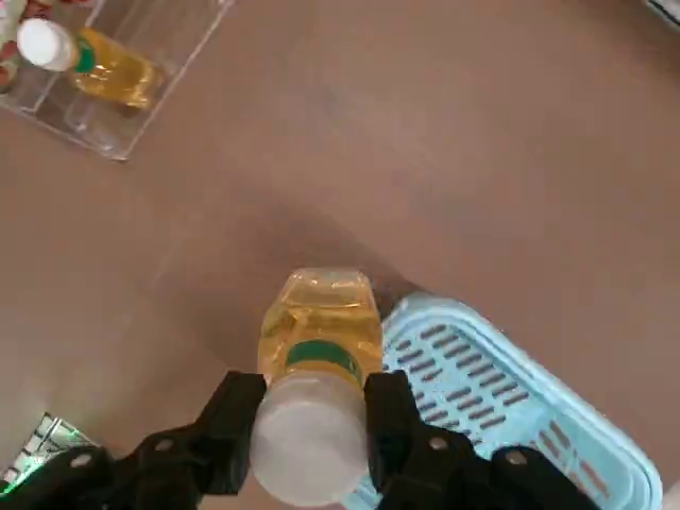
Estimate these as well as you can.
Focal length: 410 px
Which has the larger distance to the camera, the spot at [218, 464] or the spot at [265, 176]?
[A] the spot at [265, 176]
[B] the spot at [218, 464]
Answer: A
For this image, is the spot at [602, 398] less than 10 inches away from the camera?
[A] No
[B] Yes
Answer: A
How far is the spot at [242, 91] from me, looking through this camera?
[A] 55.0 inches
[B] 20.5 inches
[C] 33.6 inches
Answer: B
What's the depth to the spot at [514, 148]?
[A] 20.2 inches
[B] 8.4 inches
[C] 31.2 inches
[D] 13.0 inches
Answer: A
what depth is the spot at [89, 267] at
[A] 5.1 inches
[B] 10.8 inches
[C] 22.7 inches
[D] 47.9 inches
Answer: C
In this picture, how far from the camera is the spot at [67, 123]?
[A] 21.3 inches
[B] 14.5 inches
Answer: A
